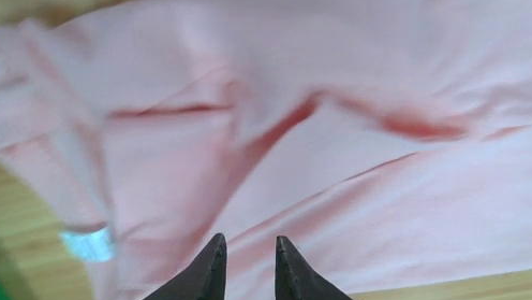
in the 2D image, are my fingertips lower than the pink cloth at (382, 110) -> yes
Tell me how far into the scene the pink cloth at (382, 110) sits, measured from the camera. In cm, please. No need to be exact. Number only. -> 21
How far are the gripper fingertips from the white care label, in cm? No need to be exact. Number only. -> 16
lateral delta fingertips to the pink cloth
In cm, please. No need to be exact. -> 7 to the right
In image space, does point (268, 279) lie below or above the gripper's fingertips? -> below
